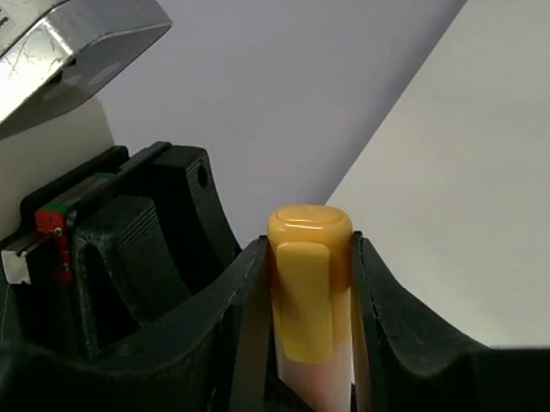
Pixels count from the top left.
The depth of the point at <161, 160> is 16.8 centimeters.
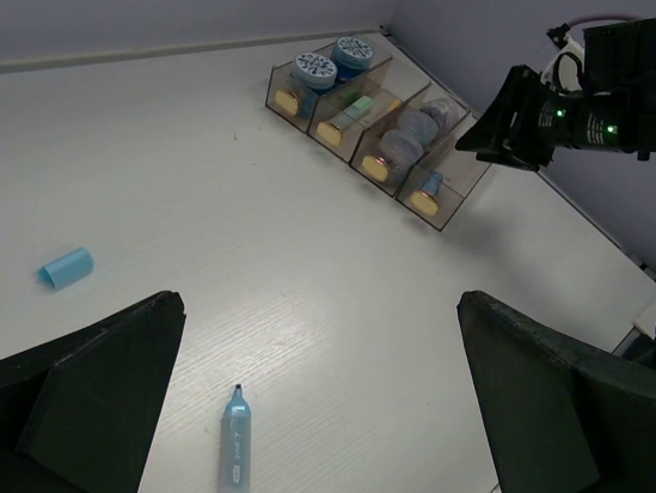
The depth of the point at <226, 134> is 61.6 centimeters.
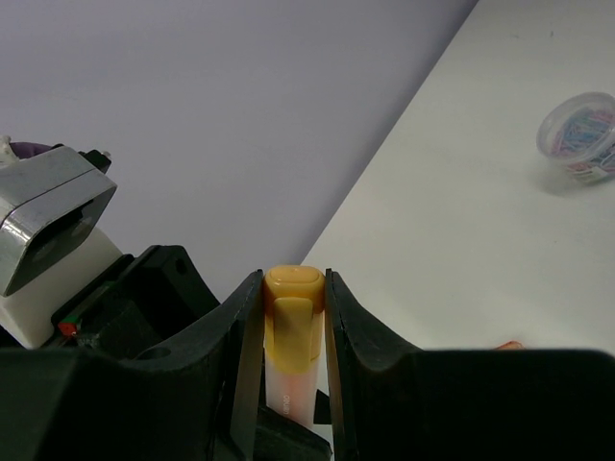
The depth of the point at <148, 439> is 4.7 centimeters.
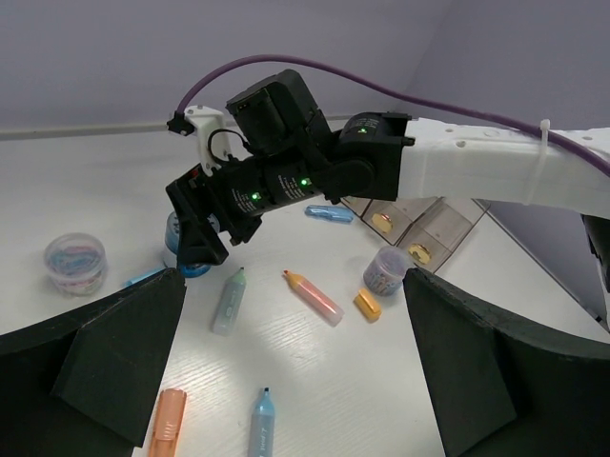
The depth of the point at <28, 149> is 53.5 centimeters.
